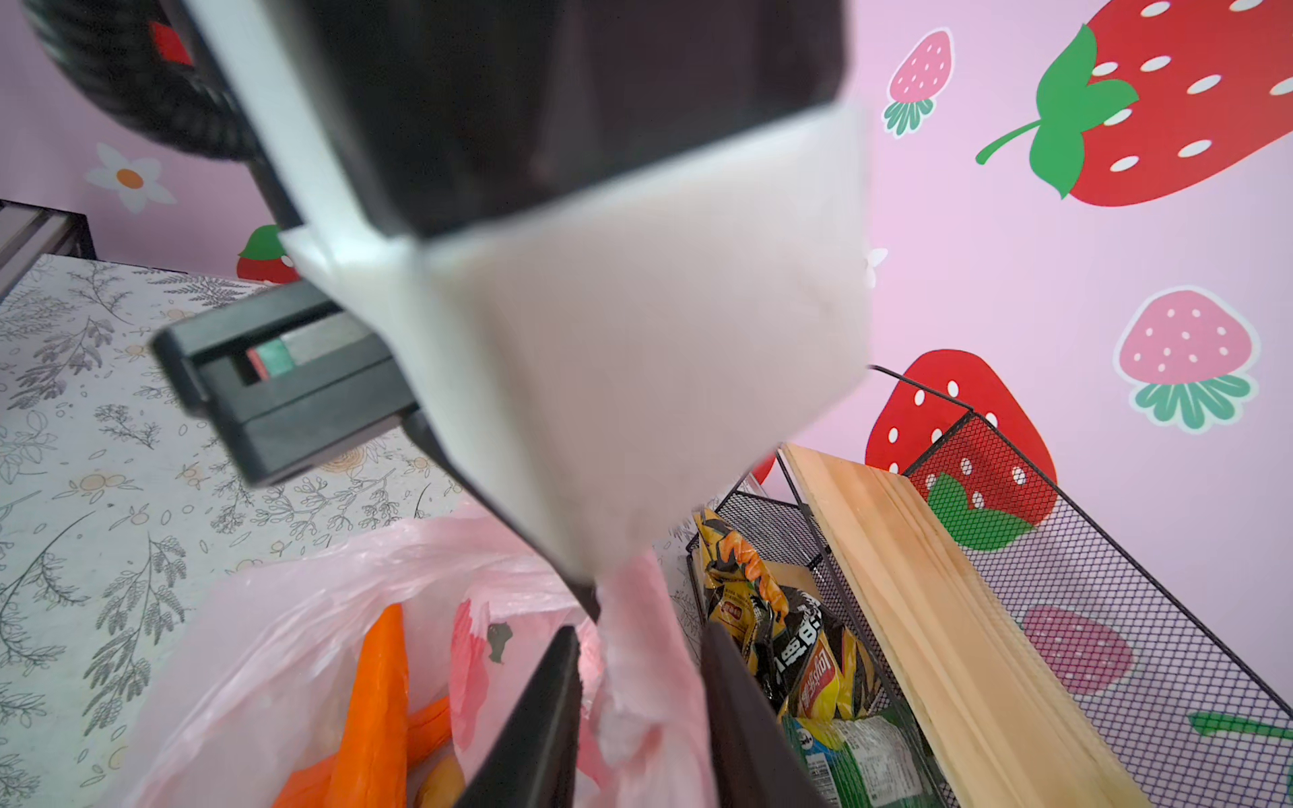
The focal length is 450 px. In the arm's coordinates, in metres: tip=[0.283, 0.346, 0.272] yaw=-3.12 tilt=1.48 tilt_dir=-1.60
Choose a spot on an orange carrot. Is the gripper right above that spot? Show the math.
Orange carrot: pixel (370, 772)
Going straight down, the gripper lands at: (634, 652)
Error right in the picture ~ -0.041 m
Error up in the picture ~ 0.030 m (measured in the arm's xy plane; from this camera angle, the point appears below the landing spot)
Picture right, in the arm's axes = (cos(yaw), sin(yaw)) = (cos(-3.12), sin(-3.12)) = (-1.000, -0.022)
Picture up, in the arm's axes = (-sin(yaw), cos(yaw)) = (0.022, -1.000)
Move = error right * picture right + error up * picture up = -0.041 * (-1.000, -0.022) + 0.030 * (0.022, -1.000) = (0.042, -0.029) m
Goal = tip + move = (0.283, 0.346) + (0.042, -0.029) = (0.325, 0.317) m
Distance to move = sqrt(0.042**2 + (-0.029)**2) = 0.051 m
Lined up (within 0.02 m)? 0.051 >= 0.02, so no
